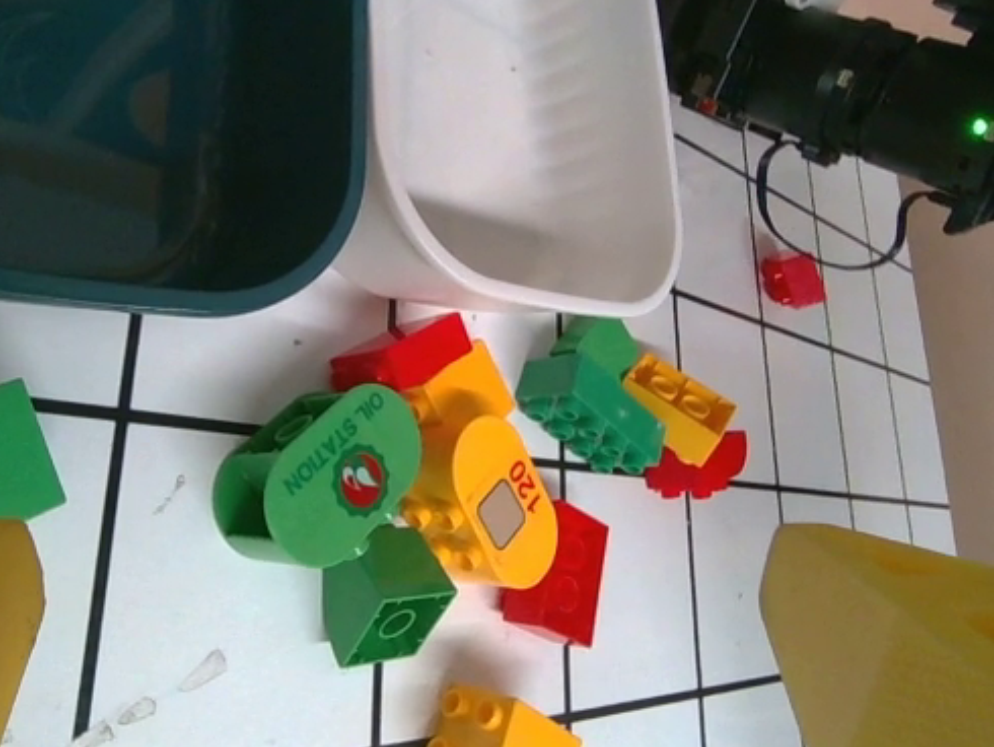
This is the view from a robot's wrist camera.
Q1. If this photo were mirrored horizontally, would the green lego brick at (386, 597) appear to the left or right of the green plastic brick at (566, 394)?
A1. right

Q2. To crop this photo so the green lego brick at (386, 597) is cut out but the green plastic brick at (566, 394) stays in, which side should be trimmed: right or left?
A2. left

Q3. Placing a thin print of this photo face down on a lightbox and looking down through the paper, which side would the dark teal container at (57, 9) appear on: left or right?
A3. right

Q4. Would the green lego brick at (386, 597) have a bigger row number than the green plastic brick at (566, 394) in an image array where row 0 is the top?
A4. yes

